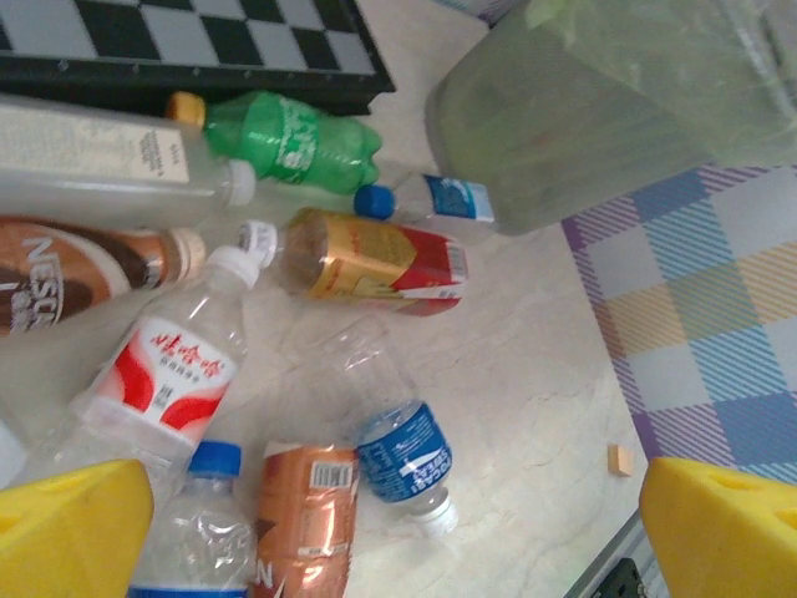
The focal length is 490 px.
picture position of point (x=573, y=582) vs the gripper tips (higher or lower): lower
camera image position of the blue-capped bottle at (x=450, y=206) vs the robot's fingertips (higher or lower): higher
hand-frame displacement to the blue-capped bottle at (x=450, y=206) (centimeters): right 5, down 4, forward 36
